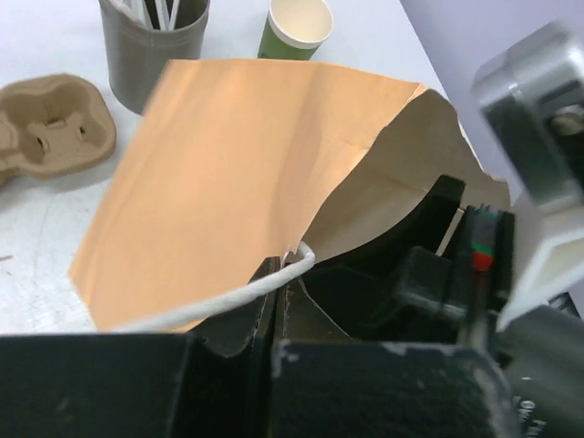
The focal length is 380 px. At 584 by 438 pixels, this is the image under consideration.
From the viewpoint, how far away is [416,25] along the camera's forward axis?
746mm

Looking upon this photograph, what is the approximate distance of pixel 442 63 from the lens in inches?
28.42

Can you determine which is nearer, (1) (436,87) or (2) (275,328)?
(2) (275,328)

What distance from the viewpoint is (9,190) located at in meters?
0.405

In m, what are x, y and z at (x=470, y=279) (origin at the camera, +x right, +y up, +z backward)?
(0.051, -0.017, -0.106)

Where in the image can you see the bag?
(237,173)

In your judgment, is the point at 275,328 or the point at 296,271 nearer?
the point at 275,328

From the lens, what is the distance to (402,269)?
106mm

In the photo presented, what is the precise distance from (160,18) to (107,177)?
0.615 ft

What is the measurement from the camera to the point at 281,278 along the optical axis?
11.8 cm

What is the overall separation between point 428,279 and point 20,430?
0.095m

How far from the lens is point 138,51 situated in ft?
1.223

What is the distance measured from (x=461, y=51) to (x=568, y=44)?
2.308 feet

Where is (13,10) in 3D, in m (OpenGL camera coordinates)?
(-0.337, 0.253, -0.460)

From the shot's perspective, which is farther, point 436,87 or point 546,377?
point 436,87

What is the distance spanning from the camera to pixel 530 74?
86 mm

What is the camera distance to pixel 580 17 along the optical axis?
521mm

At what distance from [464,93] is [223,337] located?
2.487ft
